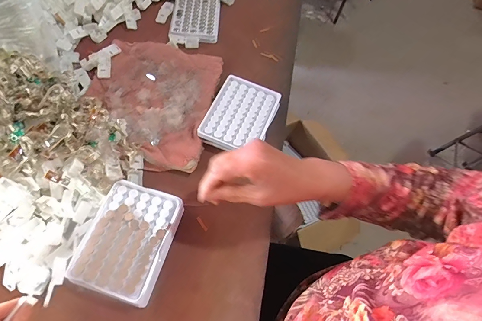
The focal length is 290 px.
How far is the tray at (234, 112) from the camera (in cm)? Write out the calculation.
Opposite edges: (254, 83), (223, 150)
Actual size ~ 11.7 cm
Size in the image = sqrt((254 - 223)**2 + (150 - 83)**2) = 74 px
Depth = focal length * actual size / size in the image = 290 * 11.7 / 74 = 45.9 cm
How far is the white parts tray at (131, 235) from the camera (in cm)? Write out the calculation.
Opposite edges: (145, 187), (104, 295)
Actual size ~ 14.3 cm
Size in the image = sqrt((145 - 104)**2 + (295 - 187)**2) = 116 px
Depth = focal length * actual size / size in the image = 290 * 14.3 / 116 = 35.8 cm
